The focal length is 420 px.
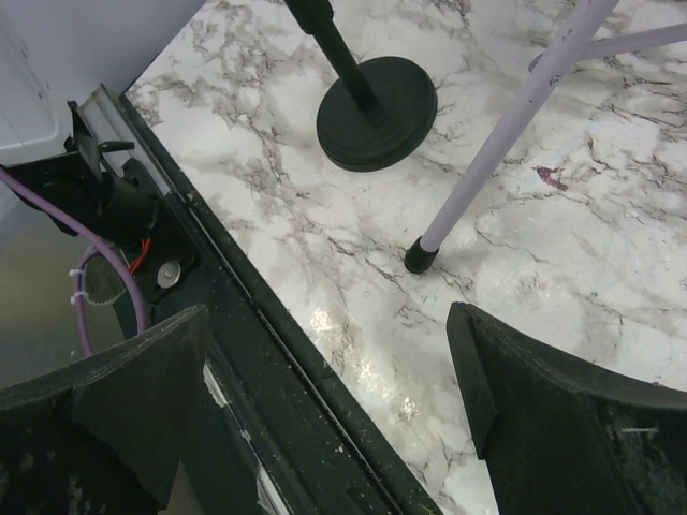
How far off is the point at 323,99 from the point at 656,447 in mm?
385

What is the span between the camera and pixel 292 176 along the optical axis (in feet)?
1.298

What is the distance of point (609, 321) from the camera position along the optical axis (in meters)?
0.250

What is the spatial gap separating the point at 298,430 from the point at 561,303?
0.204 metres

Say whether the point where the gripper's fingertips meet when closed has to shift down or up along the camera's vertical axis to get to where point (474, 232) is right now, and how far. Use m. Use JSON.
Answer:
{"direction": "up", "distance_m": 0.040}

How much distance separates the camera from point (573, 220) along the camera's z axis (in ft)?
0.908

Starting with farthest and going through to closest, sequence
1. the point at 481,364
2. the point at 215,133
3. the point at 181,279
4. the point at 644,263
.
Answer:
the point at 215,133 → the point at 181,279 → the point at 644,263 → the point at 481,364

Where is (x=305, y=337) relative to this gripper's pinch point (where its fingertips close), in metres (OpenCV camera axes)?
(-0.027, 0.042, 0.188)

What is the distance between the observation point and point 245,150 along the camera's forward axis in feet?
1.427

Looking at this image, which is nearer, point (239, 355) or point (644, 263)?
point (644, 263)

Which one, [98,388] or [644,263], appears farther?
[644,263]

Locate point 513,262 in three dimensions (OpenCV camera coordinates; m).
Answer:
(0.113, 0.001, 0.285)

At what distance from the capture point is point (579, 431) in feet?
0.229

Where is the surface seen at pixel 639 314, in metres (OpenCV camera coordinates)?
(0.172, 0.032, 0.245)

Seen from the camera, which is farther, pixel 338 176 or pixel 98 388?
pixel 338 176

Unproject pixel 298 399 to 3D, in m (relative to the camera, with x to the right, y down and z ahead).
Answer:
(-0.037, 0.106, 0.321)

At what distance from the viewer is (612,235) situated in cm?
26.4

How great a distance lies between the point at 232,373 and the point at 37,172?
22.2 centimetres

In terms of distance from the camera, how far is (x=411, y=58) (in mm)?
380

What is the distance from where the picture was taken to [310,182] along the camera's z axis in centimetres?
38.3

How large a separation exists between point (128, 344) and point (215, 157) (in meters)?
0.379

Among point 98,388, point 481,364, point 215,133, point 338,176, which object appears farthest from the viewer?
point 215,133

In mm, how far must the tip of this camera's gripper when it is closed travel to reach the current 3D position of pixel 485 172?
134

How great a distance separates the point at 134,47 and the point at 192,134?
0.238 metres

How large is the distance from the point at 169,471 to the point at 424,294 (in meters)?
0.219

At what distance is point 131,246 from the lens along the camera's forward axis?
1.425 ft

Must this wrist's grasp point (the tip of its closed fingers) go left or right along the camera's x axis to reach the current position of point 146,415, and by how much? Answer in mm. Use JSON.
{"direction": "left", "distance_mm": 44}
